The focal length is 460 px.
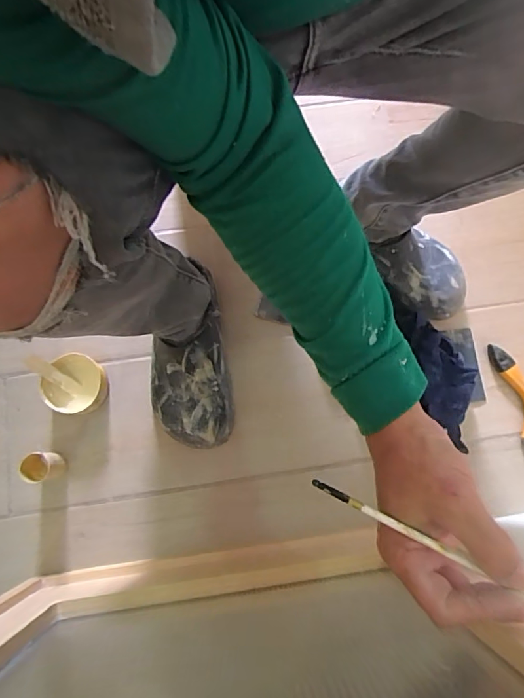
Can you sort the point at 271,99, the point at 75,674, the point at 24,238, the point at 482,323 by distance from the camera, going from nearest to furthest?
the point at 24,238
the point at 271,99
the point at 75,674
the point at 482,323

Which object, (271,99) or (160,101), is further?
(271,99)

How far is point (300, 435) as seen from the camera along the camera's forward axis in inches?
26.58

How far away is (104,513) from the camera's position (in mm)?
631

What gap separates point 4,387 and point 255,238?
0.513 meters

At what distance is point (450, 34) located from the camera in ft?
1.195

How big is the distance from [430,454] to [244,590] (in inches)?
13.62

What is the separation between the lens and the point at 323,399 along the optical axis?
2.276ft

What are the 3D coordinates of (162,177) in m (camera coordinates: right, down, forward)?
(-0.071, -0.123, 0.327)

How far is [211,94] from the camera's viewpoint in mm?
263

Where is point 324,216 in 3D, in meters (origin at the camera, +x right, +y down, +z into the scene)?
(0.045, -0.096, 0.333)

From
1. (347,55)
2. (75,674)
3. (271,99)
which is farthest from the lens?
(75,674)

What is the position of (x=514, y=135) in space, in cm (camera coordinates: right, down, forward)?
(23.9, -20.2, 43.3)

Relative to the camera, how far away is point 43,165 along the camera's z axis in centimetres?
23.1

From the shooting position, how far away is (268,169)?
12.87 inches

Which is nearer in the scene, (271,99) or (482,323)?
(271,99)

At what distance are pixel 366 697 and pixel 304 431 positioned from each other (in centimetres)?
35.4

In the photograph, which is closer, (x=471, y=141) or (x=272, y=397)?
(x=471, y=141)

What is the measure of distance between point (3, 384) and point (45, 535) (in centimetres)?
22.3

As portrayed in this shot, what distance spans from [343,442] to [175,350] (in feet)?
0.917

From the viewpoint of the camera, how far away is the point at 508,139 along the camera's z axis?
1.438ft

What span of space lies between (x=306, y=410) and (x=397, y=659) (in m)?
0.352

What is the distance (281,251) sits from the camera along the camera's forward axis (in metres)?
0.332
